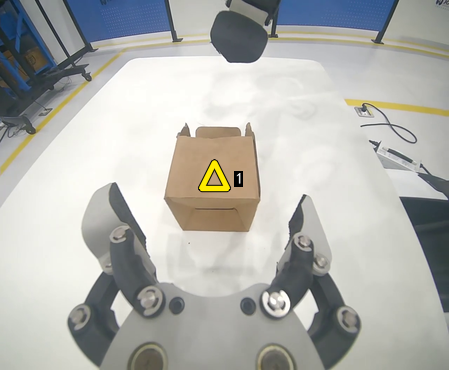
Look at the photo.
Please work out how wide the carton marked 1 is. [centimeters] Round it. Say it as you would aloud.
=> Eight centimetres.
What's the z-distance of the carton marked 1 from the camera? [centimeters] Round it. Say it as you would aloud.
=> Fourteen centimetres.
